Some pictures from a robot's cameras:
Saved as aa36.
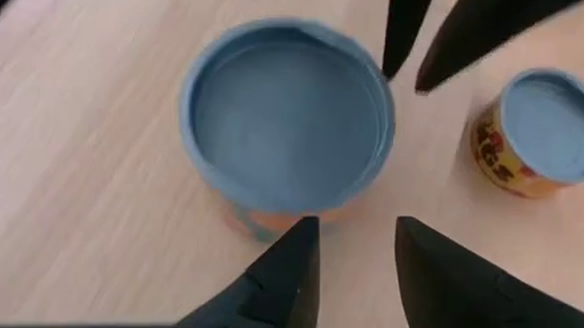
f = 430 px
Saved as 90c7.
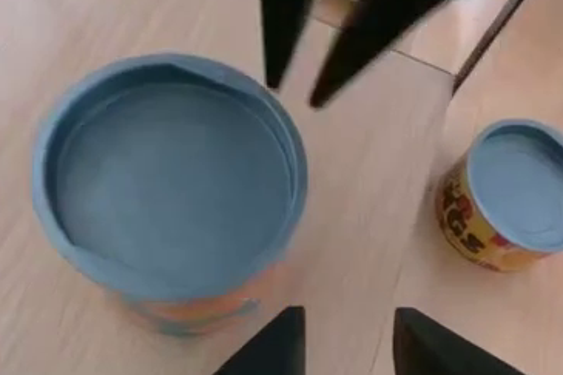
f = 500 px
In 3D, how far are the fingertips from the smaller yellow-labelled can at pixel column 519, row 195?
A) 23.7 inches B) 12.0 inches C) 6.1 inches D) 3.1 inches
C
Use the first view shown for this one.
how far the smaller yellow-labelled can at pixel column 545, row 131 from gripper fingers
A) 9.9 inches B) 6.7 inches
B
